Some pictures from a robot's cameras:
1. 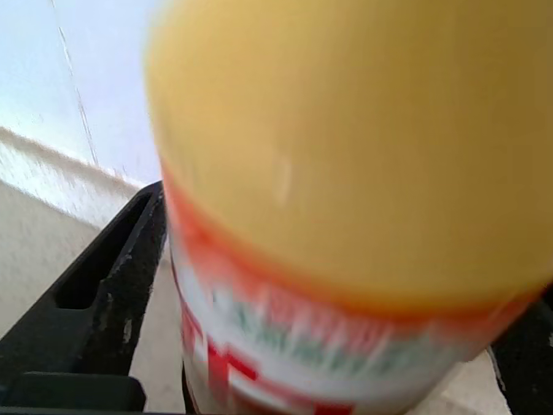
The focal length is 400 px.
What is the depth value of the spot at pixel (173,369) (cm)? 20.6
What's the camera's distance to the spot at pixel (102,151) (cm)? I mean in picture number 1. 24.6
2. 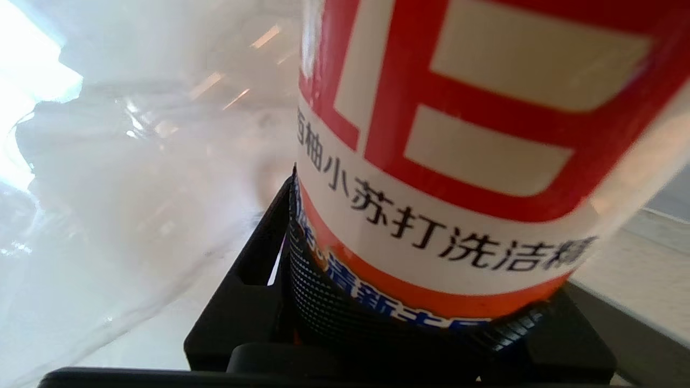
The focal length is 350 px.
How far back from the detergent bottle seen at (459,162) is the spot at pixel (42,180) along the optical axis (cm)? 29.8
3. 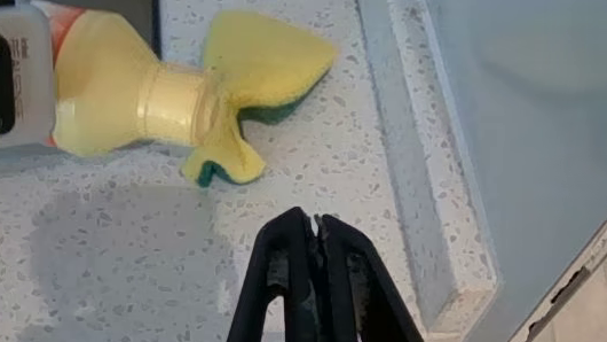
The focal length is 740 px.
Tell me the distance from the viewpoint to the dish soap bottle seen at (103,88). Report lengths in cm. 23.9
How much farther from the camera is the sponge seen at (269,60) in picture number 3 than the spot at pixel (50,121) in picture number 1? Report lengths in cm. 7.6
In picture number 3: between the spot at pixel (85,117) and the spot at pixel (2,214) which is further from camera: spot at pixel (2,214)
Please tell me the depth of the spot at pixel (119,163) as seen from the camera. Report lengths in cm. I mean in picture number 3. 31.2
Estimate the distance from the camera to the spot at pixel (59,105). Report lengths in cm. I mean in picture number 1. 24.0
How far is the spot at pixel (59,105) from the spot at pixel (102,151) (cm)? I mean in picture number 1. 3.7
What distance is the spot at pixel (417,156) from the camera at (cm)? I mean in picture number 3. 28.8
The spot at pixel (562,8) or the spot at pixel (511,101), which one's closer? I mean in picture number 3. spot at pixel (562,8)
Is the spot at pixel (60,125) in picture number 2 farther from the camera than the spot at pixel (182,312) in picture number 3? Yep
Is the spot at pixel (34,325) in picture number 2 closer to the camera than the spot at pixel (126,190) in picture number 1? Nope
